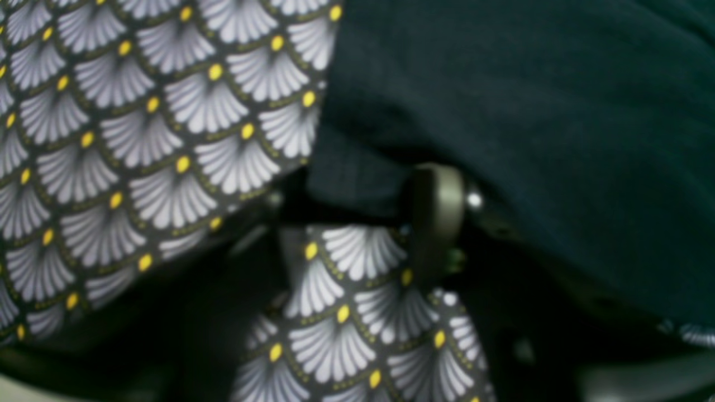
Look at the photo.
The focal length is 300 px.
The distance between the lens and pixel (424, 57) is 12.8 cm.
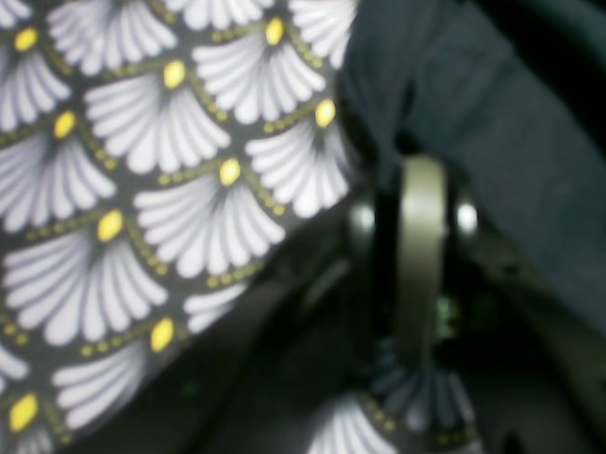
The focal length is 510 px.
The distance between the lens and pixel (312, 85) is 13.0 cm.
